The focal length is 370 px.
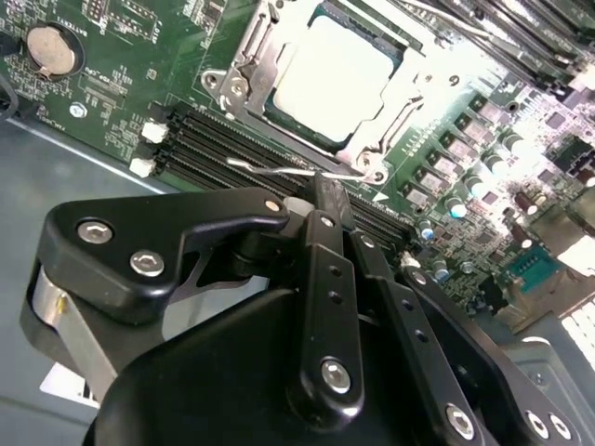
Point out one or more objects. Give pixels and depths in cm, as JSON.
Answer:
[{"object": "socket", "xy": [321, 88], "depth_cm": 16.0}]

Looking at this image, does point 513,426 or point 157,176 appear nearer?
point 513,426

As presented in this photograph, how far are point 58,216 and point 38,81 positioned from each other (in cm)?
14.3

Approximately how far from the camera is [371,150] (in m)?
0.179

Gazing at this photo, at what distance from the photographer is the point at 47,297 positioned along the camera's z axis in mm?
73

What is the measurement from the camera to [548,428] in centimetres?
7.7

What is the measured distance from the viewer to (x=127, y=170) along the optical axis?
0.635 ft

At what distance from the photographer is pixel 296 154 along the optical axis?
0.186 metres

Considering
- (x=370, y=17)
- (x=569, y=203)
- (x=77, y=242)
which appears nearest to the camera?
(x=77, y=242)

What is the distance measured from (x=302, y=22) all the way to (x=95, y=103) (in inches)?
4.23

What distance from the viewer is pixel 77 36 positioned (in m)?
0.162

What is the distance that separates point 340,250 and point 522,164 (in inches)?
5.20

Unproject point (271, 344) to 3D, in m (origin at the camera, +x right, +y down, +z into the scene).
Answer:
(-0.005, 0.024, 0.072)

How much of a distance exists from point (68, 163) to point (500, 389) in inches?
7.96

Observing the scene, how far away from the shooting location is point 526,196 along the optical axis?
19.0cm

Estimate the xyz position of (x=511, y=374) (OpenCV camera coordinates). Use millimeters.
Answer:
(52, 37, 88)

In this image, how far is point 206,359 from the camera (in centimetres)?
6.3

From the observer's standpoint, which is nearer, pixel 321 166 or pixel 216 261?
pixel 216 261
